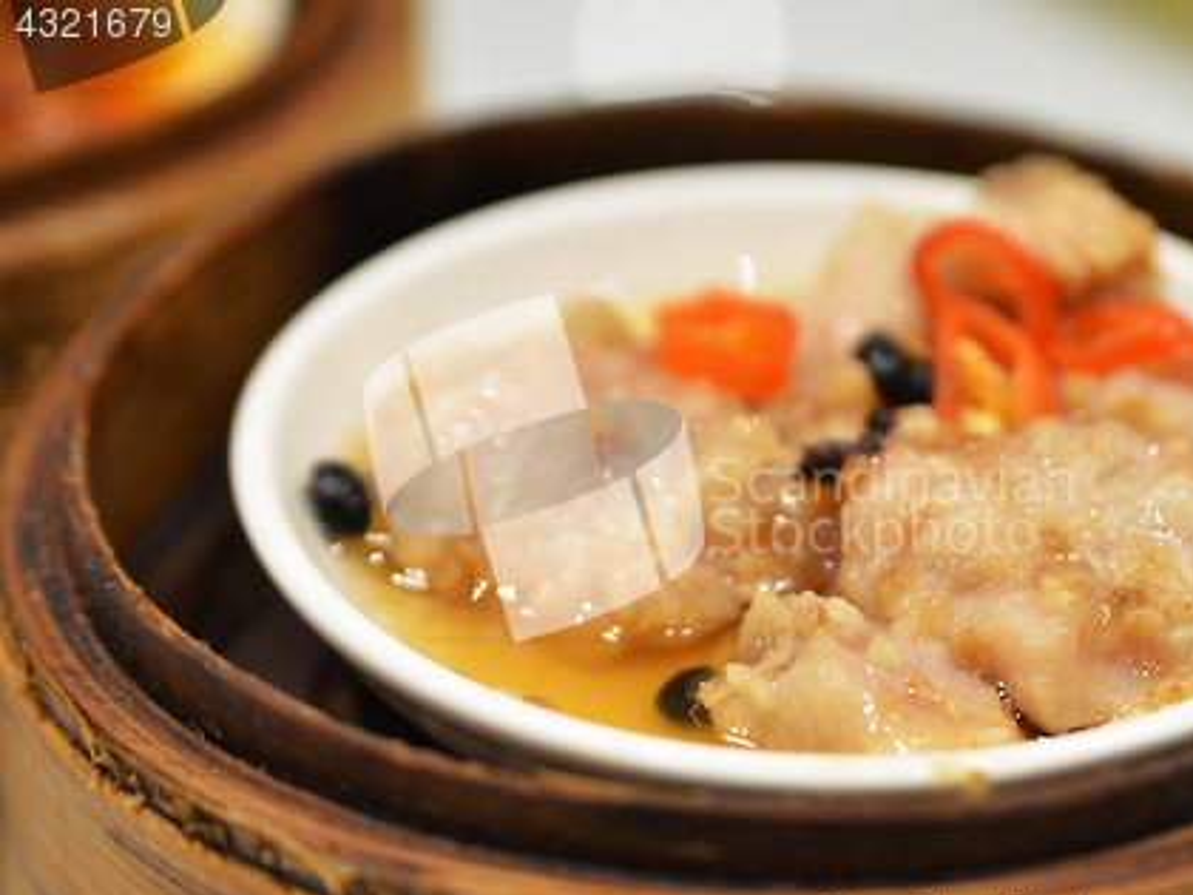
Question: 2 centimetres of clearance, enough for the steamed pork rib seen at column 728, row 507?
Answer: no

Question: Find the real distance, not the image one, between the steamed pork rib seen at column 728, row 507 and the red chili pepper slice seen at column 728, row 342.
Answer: approx. 3.2 centimetres

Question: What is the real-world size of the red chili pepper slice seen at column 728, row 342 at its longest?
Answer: approx. 1.6 centimetres

